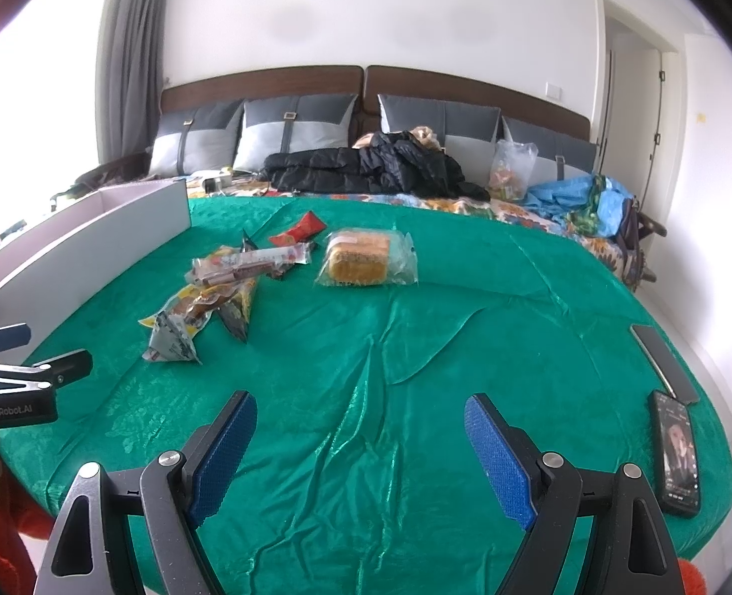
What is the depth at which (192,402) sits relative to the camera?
0.210m

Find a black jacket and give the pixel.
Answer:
(362,169)

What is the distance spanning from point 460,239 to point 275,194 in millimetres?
698

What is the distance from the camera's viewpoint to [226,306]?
273 millimetres

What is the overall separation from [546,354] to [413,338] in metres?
0.153

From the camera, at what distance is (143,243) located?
16.05 inches

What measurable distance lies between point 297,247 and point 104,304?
0.928 feet

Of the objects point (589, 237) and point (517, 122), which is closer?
point (589, 237)

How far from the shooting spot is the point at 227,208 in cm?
61.2

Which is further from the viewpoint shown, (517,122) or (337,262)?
(517,122)

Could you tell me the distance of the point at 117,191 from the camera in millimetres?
478

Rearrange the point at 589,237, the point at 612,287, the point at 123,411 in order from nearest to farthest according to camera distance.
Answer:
the point at 123,411
the point at 612,287
the point at 589,237

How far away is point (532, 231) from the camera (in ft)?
2.125

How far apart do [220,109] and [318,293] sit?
1512mm

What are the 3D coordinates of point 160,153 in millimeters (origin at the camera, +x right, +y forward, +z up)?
(-1111, 1268, 808)

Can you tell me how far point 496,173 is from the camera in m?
1.204

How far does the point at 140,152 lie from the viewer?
1.387 m

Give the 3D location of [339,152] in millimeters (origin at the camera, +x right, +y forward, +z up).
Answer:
(-103, 1121, 577)
